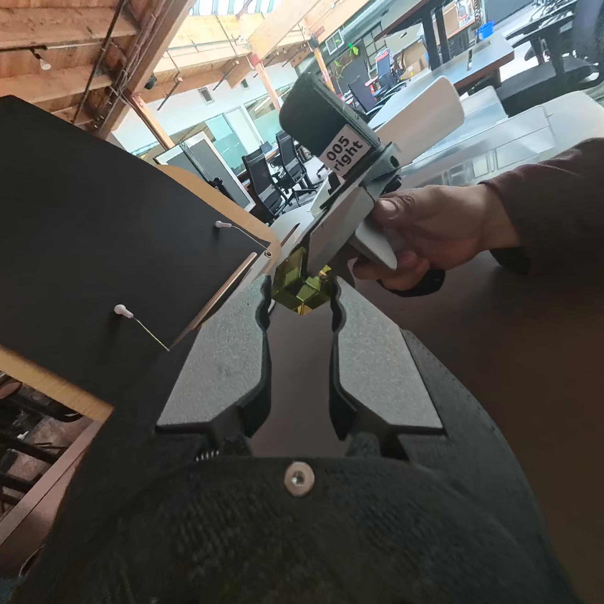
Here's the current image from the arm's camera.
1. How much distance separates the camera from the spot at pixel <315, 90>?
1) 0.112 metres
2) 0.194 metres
2) 0.194 metres
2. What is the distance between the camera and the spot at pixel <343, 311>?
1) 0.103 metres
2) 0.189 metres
1) 0.103 metres
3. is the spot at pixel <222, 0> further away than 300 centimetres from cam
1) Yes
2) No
1) Yes
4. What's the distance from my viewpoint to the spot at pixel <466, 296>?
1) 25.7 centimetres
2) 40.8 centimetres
1) 25.7 centimetres
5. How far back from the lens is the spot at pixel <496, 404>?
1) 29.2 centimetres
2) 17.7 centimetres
2) 17.7 centimetres
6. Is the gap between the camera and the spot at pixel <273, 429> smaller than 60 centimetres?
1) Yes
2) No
1) Yes
